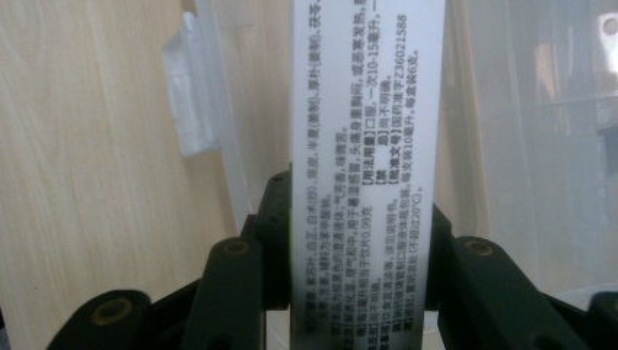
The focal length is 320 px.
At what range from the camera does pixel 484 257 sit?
69 mm

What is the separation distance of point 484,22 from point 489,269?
0.274 m

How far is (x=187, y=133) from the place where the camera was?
0.643 ft

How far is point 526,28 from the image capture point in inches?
10.64

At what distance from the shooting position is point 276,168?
0.866 ft

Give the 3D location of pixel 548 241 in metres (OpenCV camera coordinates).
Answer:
(0.227, 0.063, 0.297)

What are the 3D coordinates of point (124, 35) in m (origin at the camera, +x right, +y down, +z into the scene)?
(-0.141, -0.107, 0.242)

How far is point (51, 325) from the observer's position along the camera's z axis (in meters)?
0.261

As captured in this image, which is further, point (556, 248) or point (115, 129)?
point (556, 248)

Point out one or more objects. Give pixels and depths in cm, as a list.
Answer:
- box (368, 146): 6.5 cm

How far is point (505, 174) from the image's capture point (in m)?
0.285

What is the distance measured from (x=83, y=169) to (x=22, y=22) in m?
0.115

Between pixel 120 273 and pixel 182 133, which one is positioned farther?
pixel 120 273

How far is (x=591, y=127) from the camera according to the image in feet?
0.942

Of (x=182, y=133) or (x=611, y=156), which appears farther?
(x=611, y=156)

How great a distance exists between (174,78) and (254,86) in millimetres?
74

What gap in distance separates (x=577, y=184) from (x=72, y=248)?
448mm

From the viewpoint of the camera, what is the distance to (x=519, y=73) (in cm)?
27.5
